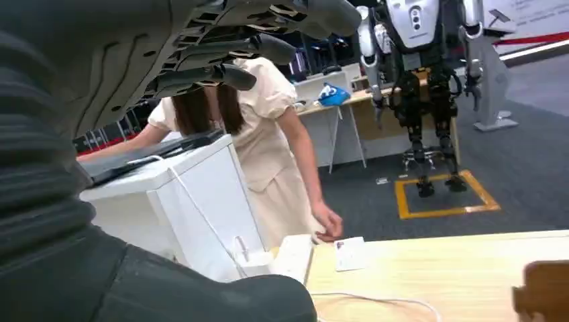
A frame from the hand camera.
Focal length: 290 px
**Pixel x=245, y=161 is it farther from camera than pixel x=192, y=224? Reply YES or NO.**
YES

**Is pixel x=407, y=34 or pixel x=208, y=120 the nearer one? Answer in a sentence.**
Comparing how far pixel x=407, y=34 and pixel x=208, y=120 are from the camera, the nearer is pixel x=208, y=120.

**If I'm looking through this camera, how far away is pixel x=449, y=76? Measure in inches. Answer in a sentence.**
From where the picture was taken, pixel x=449, y=76 is about 61.8 in away.

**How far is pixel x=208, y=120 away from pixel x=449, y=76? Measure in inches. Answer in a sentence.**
The actual distance between pixel x=208, y=120 and pixel x=449, y=76 is close to 55.2 in.

